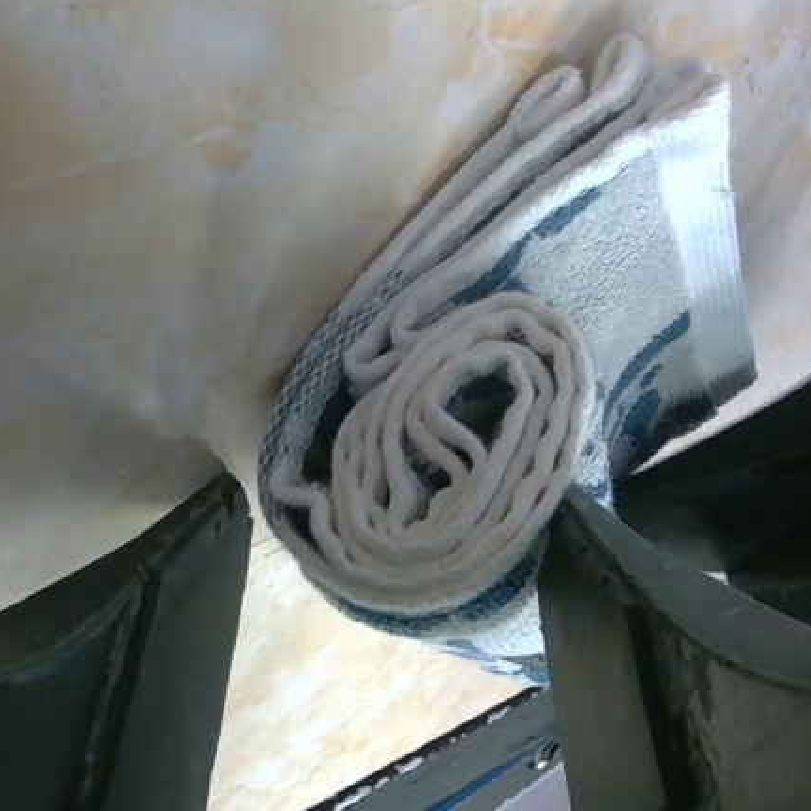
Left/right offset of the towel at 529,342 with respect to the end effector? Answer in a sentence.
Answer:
Seen from the wrist camera, the towel at 529,342 is offset from the fingertips by 2.4 centimeters right.
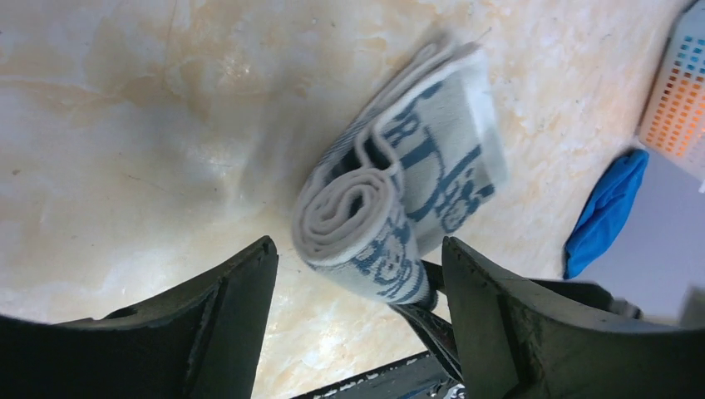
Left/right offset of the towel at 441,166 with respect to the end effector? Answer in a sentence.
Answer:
Seen from the wrist camera, the towel at 441,166 is offset from the fingertips by 5.1 centimeters right.
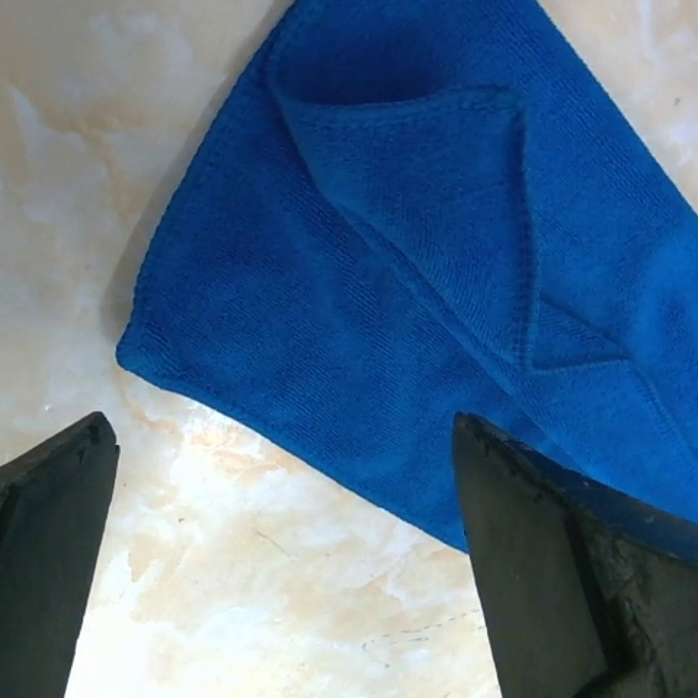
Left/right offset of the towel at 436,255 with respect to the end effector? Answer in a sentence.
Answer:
Seen from the wrist camera, the towel at 436,255 is offset from the fingertips by 4.9 centimeters right.
